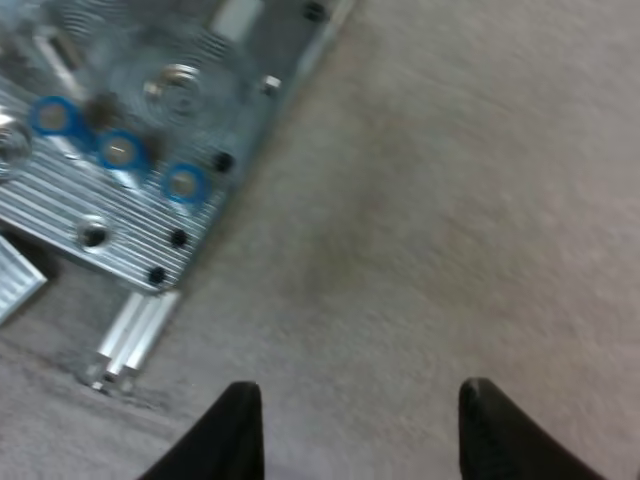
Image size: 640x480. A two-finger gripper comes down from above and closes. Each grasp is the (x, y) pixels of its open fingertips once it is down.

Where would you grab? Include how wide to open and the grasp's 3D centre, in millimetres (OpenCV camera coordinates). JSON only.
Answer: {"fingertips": [[184, 234], [191, 152]], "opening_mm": 40, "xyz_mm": [-68, -28, 297]}

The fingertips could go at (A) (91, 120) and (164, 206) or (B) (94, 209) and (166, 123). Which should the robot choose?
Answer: B

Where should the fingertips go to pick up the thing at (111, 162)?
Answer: [[89, 208], [164, 119]]

